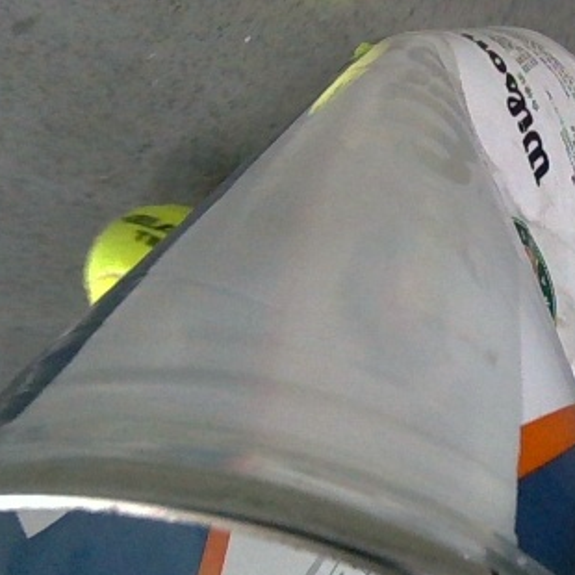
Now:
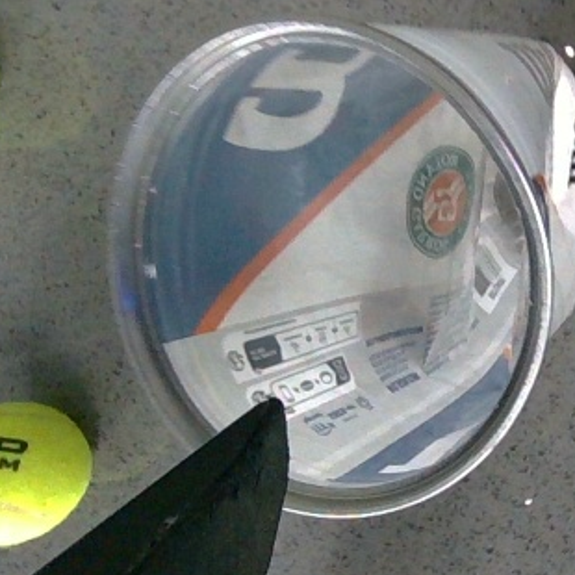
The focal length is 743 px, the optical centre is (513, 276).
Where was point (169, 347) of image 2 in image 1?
moved
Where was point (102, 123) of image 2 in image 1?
[406, 1]
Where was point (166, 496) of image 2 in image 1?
on the gripper
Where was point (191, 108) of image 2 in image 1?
moved
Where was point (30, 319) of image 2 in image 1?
[241, 147]
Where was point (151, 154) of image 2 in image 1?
moved
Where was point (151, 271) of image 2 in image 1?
moved
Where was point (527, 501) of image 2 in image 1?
out of view
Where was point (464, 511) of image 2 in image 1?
out of view
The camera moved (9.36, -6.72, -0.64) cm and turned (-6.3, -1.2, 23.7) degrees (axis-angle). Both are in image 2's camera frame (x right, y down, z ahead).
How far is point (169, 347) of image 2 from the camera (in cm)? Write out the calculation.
Same point in image 1: it moved, so can't triangulate
Depth ≈ 13.1 cm
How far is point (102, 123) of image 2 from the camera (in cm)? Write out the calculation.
Same point in image 1: (406, 1)
Lens distortion: small
Corrected for the turn = (406, 1) rotated by (6.3, 1.2, -23.7) degrees = (295, -25)
Shift in x = 295 − 102 = 193 px
Pixels from centre = 295 − 513 = -218 px
Depth = (focal length × move right − pixels from centre × move ahead) / shift = (743 × 9.36 − (-218) × (-0.64)) / 193 = (6954.48 − 139.52) / 193 = 6814.96 / 193 = 35.3 cm
